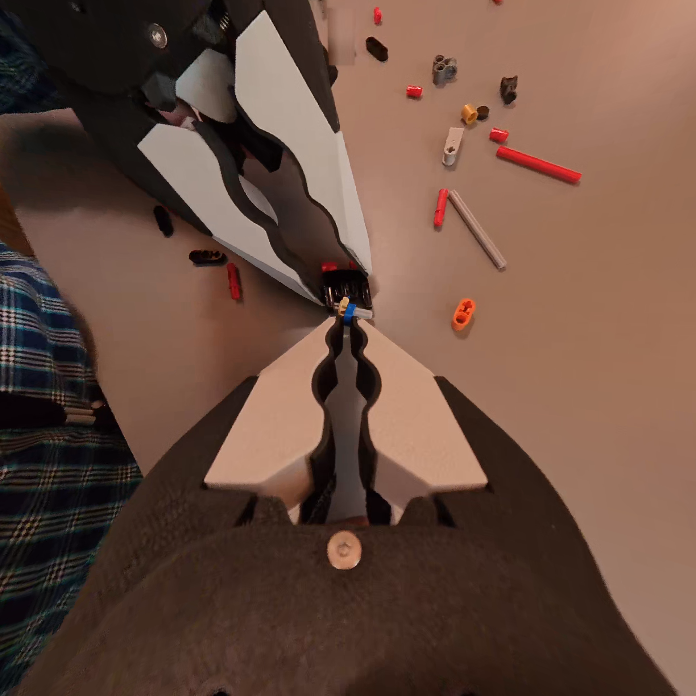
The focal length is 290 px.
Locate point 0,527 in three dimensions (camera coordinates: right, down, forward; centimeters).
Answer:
(-13.8, 7.1, 11.6)

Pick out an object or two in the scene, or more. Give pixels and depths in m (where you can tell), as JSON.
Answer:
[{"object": "black assembly", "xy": [346, 288], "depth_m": 0.159}, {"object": "grey axle", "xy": [476, 230], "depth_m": 0.162}, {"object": "plaid sleeve", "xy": [45, 376], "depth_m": 0.146}, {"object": "blue bush", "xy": [349, 311]}, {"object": "orange connector", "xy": [463, 314], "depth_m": 0.148}, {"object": "long red axle", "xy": [538, 164], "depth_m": 0.166}]

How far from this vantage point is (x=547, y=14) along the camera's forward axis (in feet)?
0.653

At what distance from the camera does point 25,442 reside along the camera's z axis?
5.03 inches

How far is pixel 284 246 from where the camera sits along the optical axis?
152mm

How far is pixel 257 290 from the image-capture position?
0.179 m

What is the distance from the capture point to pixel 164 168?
12.1cm

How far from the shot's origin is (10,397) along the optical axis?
0.418 feet

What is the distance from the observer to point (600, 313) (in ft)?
0.473

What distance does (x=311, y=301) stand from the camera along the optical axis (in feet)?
0.562

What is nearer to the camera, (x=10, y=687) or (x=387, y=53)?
(x=10, y=687)

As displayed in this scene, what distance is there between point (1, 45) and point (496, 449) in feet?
0.986

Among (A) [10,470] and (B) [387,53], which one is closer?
(A) [10,470]

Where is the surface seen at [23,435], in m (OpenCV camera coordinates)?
(-0.142, 0.039, 0.128)

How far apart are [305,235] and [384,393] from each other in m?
0.134

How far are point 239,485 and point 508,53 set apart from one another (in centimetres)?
29.3

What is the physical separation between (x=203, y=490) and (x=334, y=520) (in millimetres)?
96

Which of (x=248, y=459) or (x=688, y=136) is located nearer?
(x=248, y=459)
